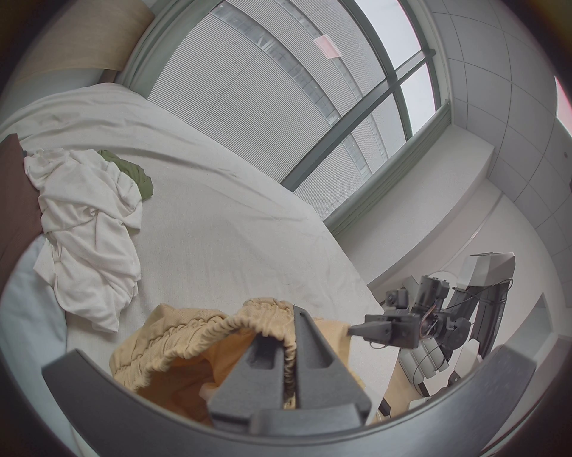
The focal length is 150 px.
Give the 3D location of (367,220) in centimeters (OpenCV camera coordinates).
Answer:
(108.5, -12.2, 190.8)

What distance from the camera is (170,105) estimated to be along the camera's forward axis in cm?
68.1

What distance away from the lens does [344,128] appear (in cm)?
117.9

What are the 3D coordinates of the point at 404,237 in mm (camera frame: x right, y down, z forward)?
(1434, 99, 1584)

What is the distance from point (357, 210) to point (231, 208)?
172.8 centimetres

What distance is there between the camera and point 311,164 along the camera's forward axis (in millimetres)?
1319

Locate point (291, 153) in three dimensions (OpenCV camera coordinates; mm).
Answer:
(54, -686, 1316)

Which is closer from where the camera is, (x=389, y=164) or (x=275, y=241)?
(x=275, y=241)

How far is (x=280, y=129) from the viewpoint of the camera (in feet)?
3.69

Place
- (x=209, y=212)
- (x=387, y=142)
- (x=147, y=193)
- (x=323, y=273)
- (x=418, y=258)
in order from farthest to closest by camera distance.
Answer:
(x=418, y=258) → (x=387, y=142) → (x=323, y=273) → (x=209, y=212) → (x=147, y=193)

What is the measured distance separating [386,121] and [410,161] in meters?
0.69

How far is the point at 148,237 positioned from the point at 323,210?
1.75 metres

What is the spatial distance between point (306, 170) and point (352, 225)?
3.554 feet

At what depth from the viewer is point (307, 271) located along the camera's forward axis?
0.53 meters

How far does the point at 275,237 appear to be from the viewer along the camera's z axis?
1.777ft

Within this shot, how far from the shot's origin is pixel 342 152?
1.36m

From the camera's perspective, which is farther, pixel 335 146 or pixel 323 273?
pixel 335 146

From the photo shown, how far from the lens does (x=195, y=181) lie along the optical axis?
0.41 m

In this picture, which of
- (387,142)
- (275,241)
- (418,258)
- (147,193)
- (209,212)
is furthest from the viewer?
(418,258)

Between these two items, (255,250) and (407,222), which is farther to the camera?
(407,222)

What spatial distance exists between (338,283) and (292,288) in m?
0.34

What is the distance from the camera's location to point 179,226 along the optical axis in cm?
27.4

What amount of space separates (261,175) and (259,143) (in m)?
0.34
